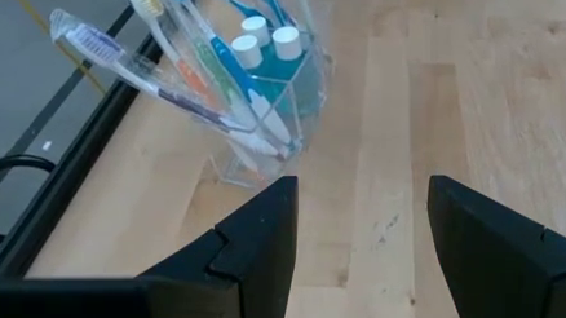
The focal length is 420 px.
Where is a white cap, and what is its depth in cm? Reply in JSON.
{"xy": [286, 35], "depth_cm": 35.3}
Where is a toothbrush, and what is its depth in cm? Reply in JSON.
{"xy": [260, 105], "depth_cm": 34.1}
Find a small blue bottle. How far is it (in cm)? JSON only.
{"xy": [295, 71], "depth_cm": 35.6}
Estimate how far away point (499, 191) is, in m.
0.34
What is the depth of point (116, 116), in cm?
43.8
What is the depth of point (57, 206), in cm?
36.2
